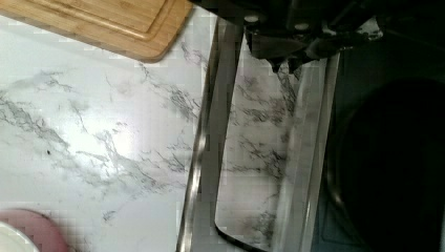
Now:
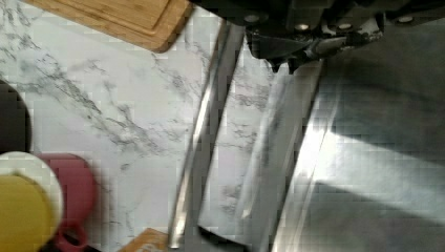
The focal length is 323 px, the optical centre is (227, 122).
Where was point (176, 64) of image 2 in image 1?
[174, 76]
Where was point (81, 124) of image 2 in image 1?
[35, 163]
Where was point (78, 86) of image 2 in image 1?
[27, 110]
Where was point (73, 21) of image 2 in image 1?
[18, 18]
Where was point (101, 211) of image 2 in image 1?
out of view
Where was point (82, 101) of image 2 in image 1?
[35, 130]
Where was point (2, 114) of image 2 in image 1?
out of view
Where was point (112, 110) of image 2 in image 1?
[86, 140]
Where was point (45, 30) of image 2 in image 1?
out of view
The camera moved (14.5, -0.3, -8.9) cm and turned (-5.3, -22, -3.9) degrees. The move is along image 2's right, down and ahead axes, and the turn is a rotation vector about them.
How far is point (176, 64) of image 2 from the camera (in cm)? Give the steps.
Same point in image 1: (174, 76)
Lens distortion: small
Corrected for the turn = (174, 76) rotated by (5.3, 22, 3.9) degrees = (304, 45)
Shift in x = 304 − 176 = 128 px
Pixels from centre = 304 − 227 = 77 px
Depth = (focal length × move right − pixels from centre × move ahead) / shift = (323 × 14.5 − 77 × (-8.9)) / 128 = (4683.5 − (-685.3)) / 128 = 5368.8 / 128 = 41.9 cm
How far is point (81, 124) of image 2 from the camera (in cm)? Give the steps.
Same point in image 1: (35, 163)
Lens distortion: small
Corrected for the turn = (35, 163) rotated by (5.3, 22, 3.9) degrees = (177, 122)
Shift in x = 177 − 81 = 96 px
Pixels from centre = 177 − 227 = -50 px
Depth = (focal length × move right − pixels from centre × move ahead) / shift = (323 × 14.5 − (-50) × (-8.9)) / 96 = (4683.5 − 445) / 96 = 4238.5 / 96 = 44.2 cm
